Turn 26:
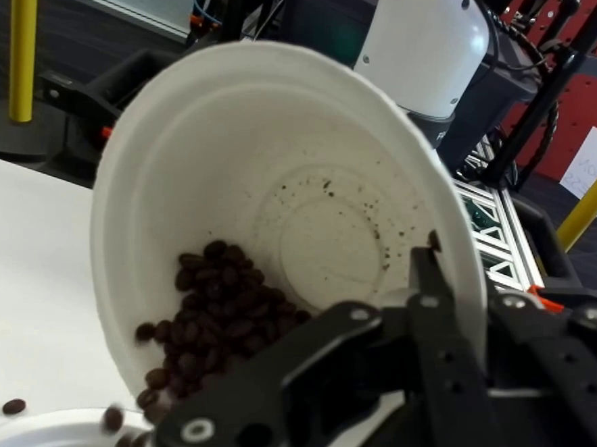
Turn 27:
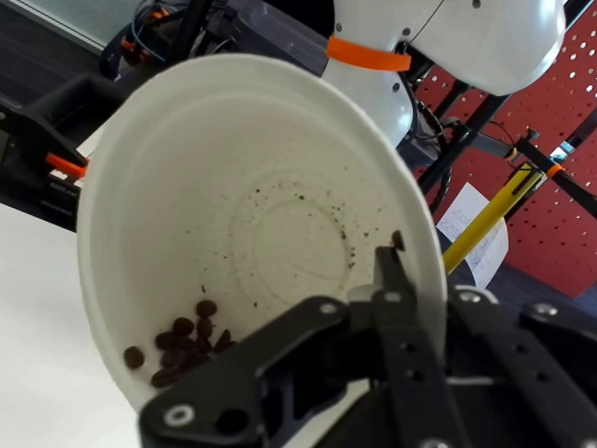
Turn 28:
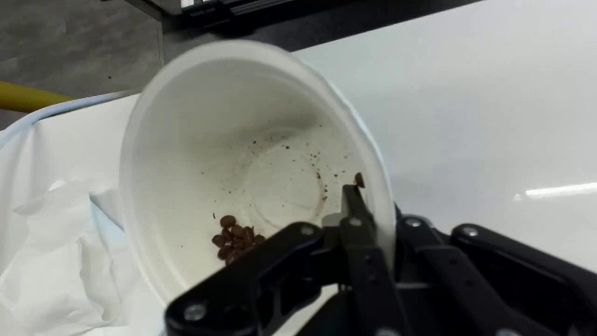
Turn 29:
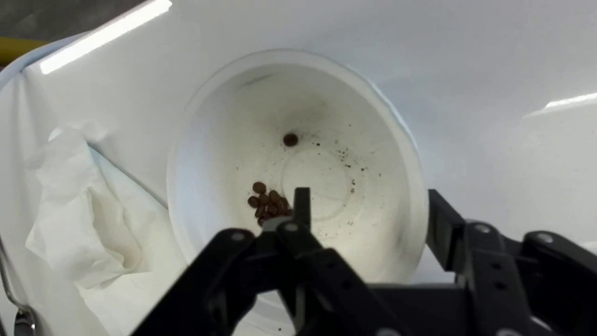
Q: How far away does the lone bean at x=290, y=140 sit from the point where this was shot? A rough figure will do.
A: 0.21m
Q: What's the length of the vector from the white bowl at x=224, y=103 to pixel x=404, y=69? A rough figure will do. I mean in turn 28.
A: 0.14m
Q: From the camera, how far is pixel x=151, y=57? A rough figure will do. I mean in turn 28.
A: 1.43m
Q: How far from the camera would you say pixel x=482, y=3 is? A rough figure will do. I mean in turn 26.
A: 0.45m
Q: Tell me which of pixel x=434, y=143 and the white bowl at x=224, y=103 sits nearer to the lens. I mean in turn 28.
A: the white bowl at x=224, y=103
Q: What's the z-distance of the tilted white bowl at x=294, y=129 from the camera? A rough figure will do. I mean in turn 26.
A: 0.18m
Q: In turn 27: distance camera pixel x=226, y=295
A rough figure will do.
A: 0.22m
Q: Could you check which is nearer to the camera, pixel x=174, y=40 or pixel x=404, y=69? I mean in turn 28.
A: pixel x=404, y=69
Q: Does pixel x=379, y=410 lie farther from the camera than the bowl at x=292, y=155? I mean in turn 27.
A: no
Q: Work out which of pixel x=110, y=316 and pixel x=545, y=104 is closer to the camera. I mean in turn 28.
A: pixel x=545, y=104
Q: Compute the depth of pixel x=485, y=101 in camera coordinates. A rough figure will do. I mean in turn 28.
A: 0.23m
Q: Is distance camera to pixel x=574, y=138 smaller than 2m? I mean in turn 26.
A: no
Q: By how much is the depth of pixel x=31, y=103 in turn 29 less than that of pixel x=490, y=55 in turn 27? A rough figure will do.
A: 0.09m
